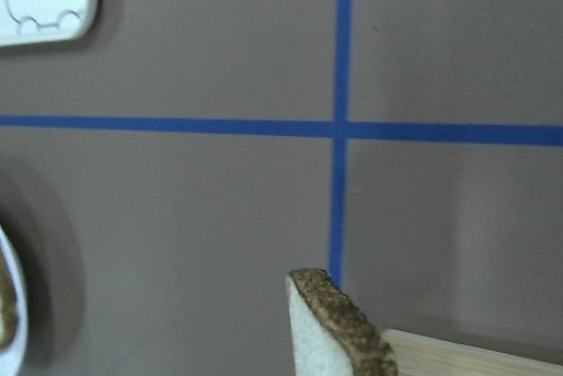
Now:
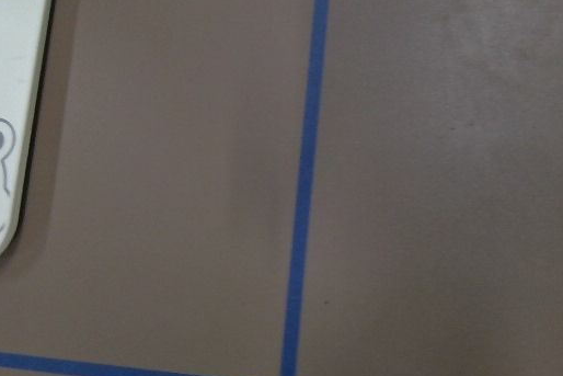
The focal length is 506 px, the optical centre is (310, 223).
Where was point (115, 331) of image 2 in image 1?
[188, 86]
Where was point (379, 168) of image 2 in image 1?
out of view
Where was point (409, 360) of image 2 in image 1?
[462, 81]
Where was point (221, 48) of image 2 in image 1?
out of view
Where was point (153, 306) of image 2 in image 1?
[217, 57]
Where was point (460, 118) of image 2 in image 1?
out of view
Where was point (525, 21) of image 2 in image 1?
out of view
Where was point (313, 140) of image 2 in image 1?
out of view
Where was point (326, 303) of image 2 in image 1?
[376, 30]
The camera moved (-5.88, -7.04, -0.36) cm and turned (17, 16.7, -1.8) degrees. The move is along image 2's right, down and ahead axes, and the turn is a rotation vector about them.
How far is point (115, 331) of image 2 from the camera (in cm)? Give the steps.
Same point in image 1: (188, 86)
Lens distortion: small
Corrected for the turn = (188, 86) rotated by (-17, -16.7, 1.8) degrees = (25, 227)
Parallax in y = 227 - 331 = -104 px
Pixels from centre = 227 - 223 = 4 px
Depth = (focal length * move down - pixels from centre * move ahead) / parallax = (506 * (-7.04) - 4 * (-0.36)) / (-104) = (-3562.24 - (-1.44)) / (-104) = -3560.8 / (-104) = 34.2 cm
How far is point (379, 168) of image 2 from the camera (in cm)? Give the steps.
Same point in image 1: out of view, so can't triangulate
Estimated depth ≈ 31.9 cm
